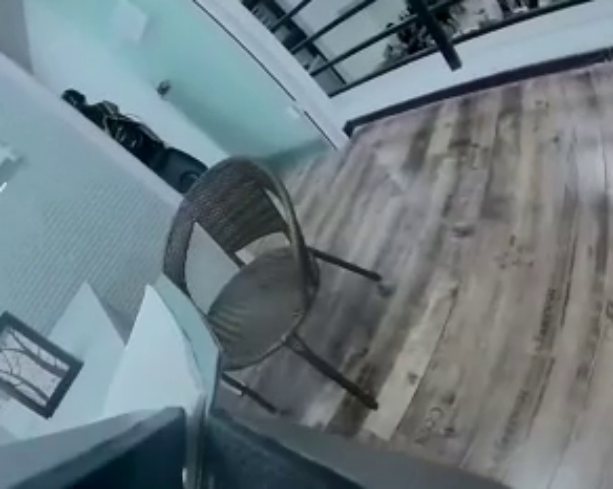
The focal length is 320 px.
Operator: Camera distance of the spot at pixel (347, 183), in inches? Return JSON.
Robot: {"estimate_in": 64.2}
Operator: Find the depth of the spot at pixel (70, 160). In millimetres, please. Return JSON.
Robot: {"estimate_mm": 960}
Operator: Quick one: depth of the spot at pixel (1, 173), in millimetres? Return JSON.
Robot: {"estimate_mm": 775}
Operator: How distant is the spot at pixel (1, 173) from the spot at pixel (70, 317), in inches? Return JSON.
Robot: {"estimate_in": 26.4}
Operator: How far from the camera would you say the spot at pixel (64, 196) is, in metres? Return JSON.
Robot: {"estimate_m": 0.948}
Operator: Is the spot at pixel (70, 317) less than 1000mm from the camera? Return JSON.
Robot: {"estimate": true}
